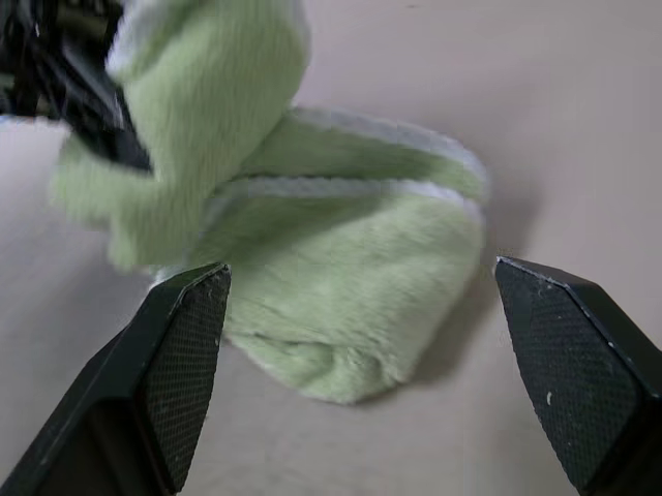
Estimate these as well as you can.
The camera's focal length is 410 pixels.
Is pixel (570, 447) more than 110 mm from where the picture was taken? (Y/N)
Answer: N.
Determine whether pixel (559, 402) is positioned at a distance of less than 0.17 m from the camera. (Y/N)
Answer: Y.
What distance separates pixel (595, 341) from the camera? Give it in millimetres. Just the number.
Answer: 65
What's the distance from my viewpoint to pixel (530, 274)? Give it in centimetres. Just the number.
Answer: 8.6
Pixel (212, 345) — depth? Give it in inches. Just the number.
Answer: 3.5
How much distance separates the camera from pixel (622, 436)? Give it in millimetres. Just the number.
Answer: 60
